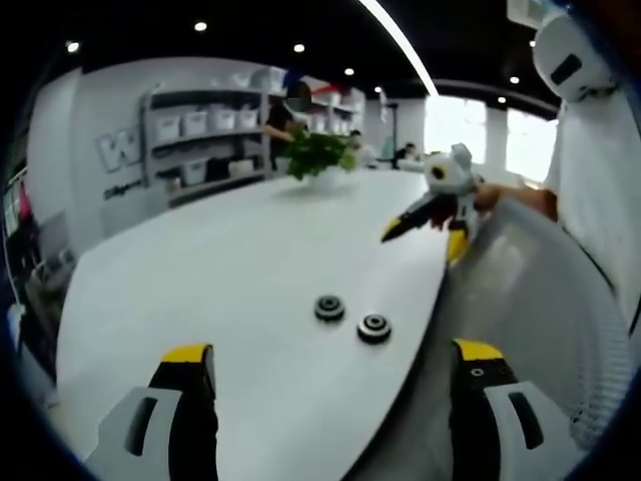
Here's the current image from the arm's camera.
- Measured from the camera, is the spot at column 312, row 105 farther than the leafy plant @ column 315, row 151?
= yes
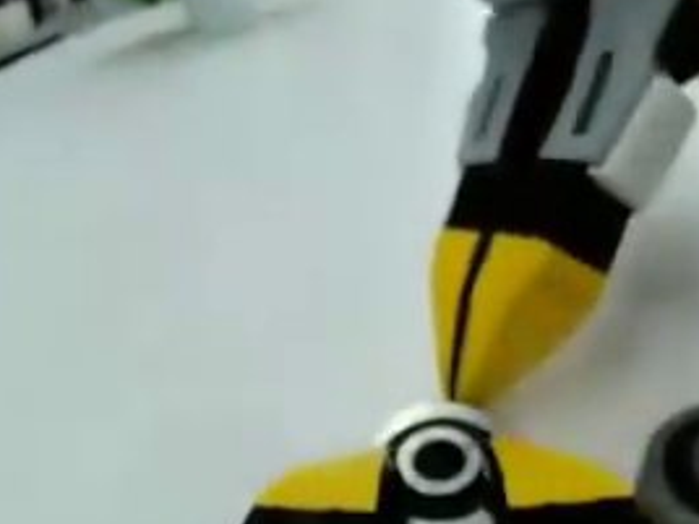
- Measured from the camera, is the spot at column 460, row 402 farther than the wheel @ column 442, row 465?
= yes
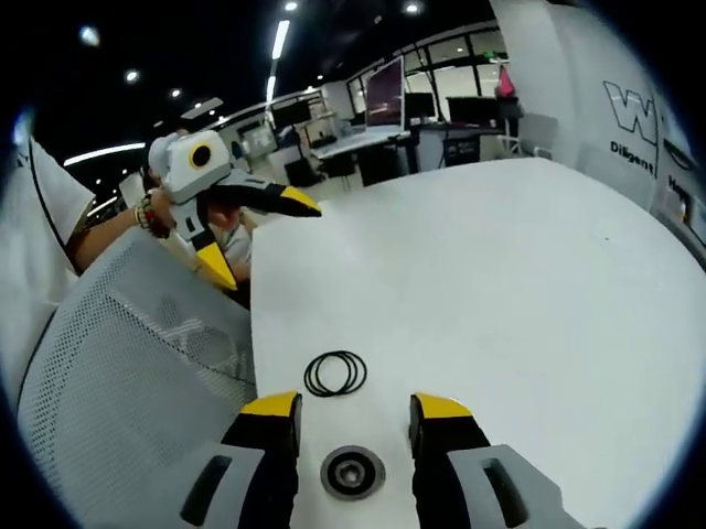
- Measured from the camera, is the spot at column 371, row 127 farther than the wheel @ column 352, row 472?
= yes
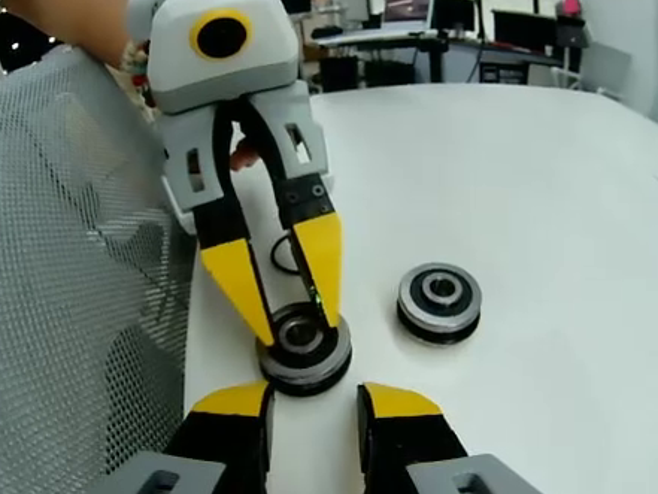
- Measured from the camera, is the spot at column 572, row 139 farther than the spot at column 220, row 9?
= yes
